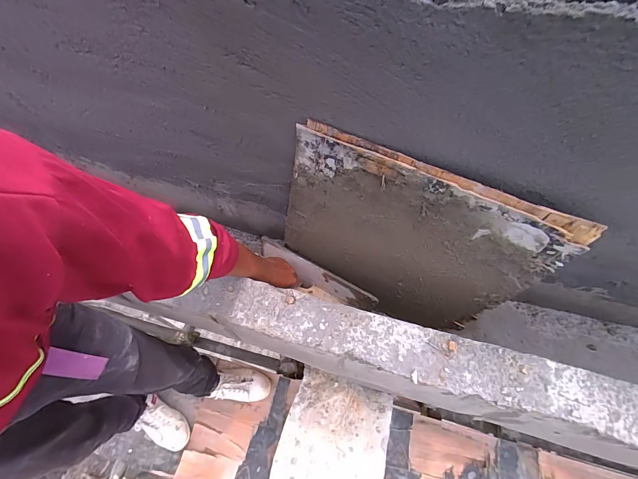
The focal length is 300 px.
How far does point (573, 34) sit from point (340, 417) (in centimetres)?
81.4

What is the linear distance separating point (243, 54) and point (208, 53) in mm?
57

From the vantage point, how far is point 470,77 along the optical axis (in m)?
0.358

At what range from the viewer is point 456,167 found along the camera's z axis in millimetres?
484

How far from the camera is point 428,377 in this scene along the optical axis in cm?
51.8

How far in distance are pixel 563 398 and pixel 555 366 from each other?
4.8 centimetres

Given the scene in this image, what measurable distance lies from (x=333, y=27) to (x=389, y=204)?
28.7 cm

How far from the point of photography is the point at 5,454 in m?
0.500

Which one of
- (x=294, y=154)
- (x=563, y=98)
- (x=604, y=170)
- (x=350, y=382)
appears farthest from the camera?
(x=350, y=382)

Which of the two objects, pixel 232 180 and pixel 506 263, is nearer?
pixel 506 263

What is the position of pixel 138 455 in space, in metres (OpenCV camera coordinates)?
(-0.619, 0.742, 1.043)

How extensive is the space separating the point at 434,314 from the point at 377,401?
26.3cm

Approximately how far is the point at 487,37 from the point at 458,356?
470 mm

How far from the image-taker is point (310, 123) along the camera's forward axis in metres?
0.490

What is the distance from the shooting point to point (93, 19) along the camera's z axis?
0.438 meters

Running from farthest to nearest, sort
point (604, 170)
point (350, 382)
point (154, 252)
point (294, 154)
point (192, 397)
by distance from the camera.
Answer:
1. point (192, 397)
2. point (350, 382)
3. point (294, 154)
4. point (604, 170)
5. point (154, 252)

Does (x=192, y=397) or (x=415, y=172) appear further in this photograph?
(x=192, y=397)

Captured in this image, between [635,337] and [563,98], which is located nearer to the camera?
[563,98]

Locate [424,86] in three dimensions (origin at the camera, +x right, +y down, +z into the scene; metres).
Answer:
(0.134, -0.194, 0.385)

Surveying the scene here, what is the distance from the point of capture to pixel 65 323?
512 mm

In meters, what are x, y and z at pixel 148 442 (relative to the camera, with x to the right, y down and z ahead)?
(-0.597, 0.714, 1.064)

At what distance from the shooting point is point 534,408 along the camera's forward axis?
0.488 m

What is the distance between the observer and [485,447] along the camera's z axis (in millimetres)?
1022
